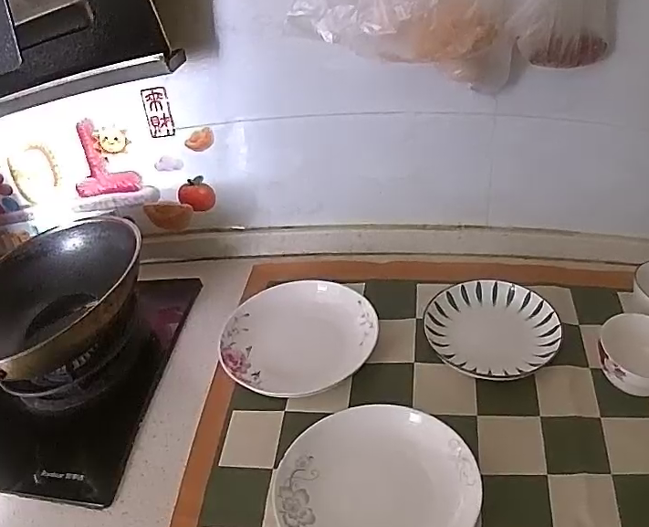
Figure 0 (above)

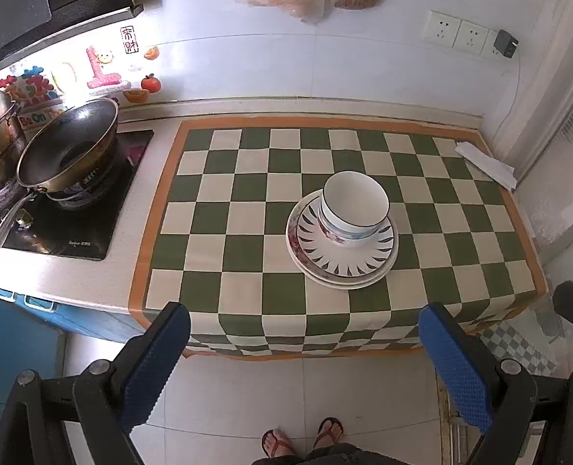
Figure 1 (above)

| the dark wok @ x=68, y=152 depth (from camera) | 61 cm |
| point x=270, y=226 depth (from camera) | 55 cm |
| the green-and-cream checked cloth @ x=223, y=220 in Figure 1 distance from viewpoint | 56 cm |
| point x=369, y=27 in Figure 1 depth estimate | 52 cm |
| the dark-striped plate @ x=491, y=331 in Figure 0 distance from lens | 74 cm |
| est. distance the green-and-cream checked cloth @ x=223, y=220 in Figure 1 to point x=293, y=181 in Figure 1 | 16 cm |
